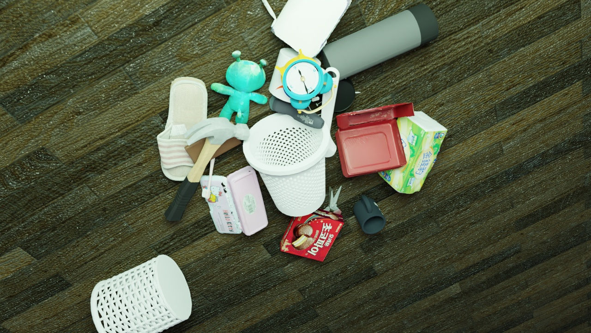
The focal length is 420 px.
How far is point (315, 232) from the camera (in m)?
1.200
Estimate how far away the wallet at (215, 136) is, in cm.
97.4
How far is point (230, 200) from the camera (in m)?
1.067
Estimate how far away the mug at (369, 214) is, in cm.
120.5
